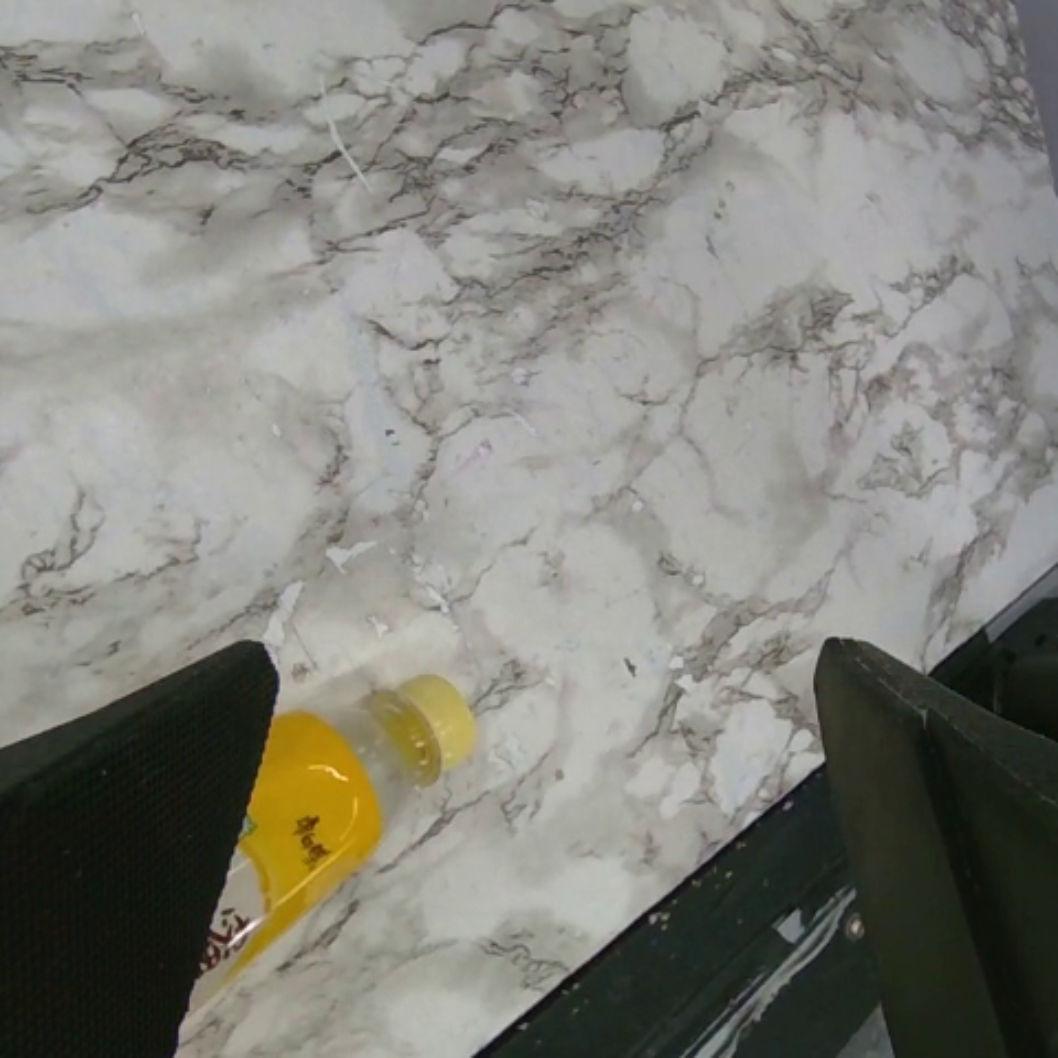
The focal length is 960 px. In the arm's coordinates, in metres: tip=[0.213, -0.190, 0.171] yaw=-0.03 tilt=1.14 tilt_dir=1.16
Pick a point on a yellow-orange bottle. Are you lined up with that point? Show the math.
Yellow-orange bottle: at (349, 761)
Spot straight below the gripper: (199, 661)
Gap right in the picture ≈ 0.026 m
Gap up in the picture ≈ -0.026 m
Picture right, in the arm's axes = (cos(yaw), sin(yaw)) = (cos(-0.03), sin(-0.03)) = (1.000, -0.030)
Picture up, in the arm's axes = (-sin(yaw), cos(yaw)) = (0.030, 1.000)
Move = gap right × picture right + gap up × picture up = 0.026 × (1.000, -0.030) + (-0.026) × (0.030, 1.000) = (0.025, -0.027) m
Target = tip + move = (0.213, -0.190) + (0.025, -0.027) = (0.238, -0.217) m
Distance to move = √(0.025² + (-0.027)²) = 0.037 m
Lined up (within 0.02 m)? 0.037 ≥ 0.02, so no
